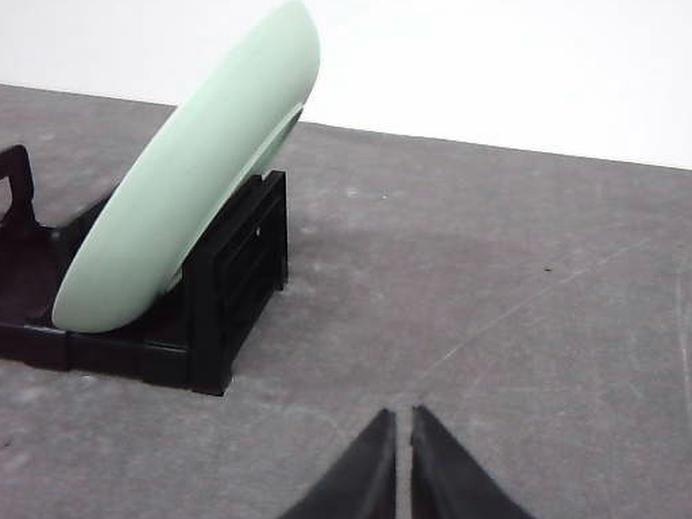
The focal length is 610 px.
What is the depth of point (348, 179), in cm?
58.0
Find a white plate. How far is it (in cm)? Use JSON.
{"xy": [221, 139], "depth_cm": 23.6}
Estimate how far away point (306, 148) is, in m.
0.646
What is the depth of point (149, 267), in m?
0.248
